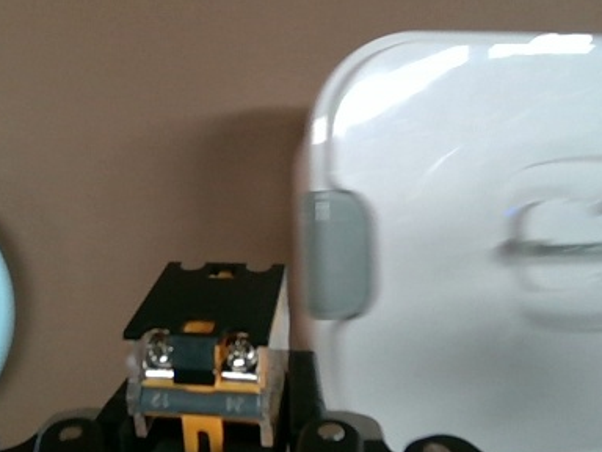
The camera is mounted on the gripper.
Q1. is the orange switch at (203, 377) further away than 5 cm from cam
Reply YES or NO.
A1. YES.

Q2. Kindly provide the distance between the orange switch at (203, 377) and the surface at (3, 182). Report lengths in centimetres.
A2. 35.7 cm.

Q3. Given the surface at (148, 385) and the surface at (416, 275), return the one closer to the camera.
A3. The surface at (148, 385).

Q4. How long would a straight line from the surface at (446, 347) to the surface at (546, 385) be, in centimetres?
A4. 6.4 cm.

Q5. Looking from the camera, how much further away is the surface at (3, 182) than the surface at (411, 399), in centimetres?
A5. 8.7 cm.

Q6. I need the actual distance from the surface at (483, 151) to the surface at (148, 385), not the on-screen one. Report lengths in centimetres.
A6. 25.8 cm.

